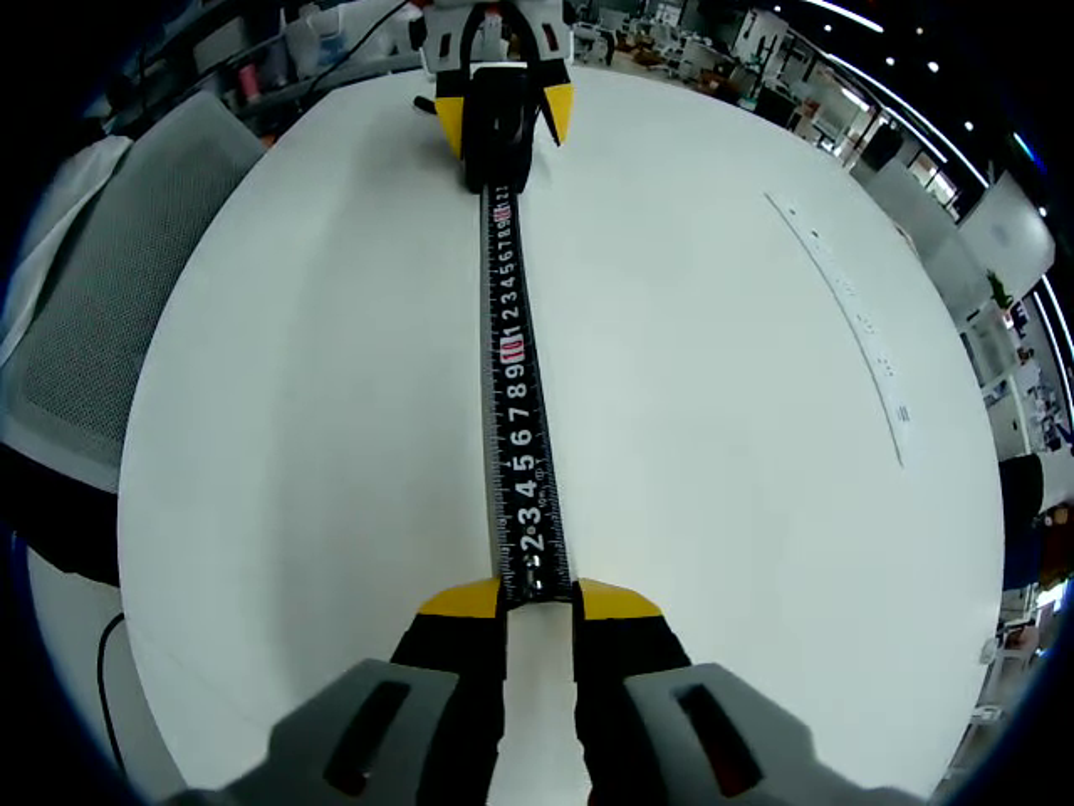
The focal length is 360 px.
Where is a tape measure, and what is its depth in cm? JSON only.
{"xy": [524, 499], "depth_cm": 12.5}
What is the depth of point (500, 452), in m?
0.133
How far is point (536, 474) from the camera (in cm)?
12.9
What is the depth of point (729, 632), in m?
0.126
